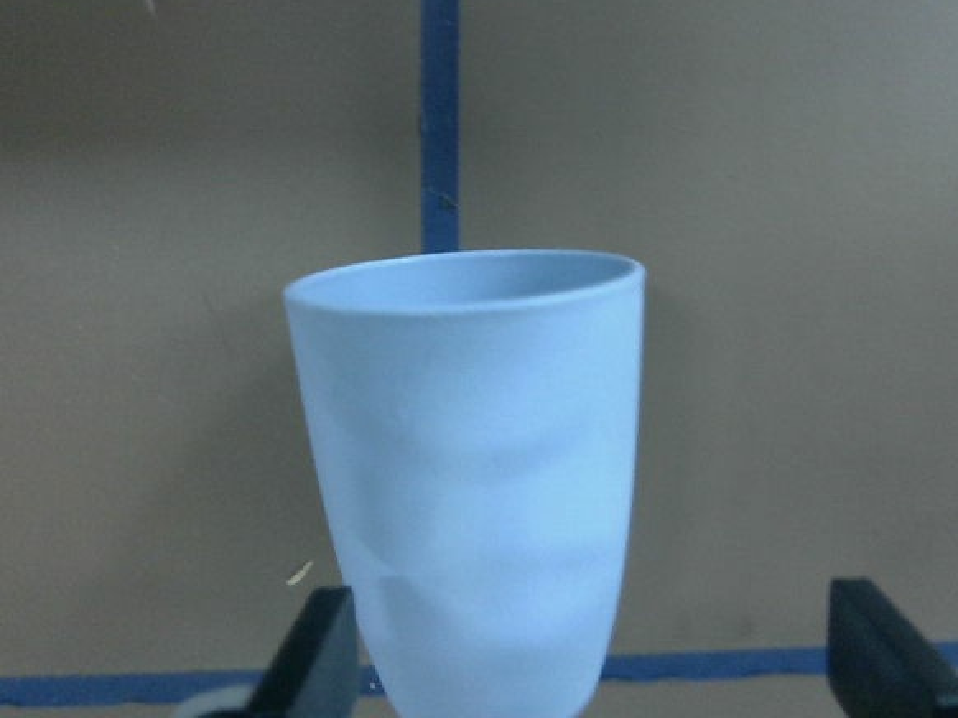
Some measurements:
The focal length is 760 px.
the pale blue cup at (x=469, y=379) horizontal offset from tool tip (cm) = 2.4 to the left
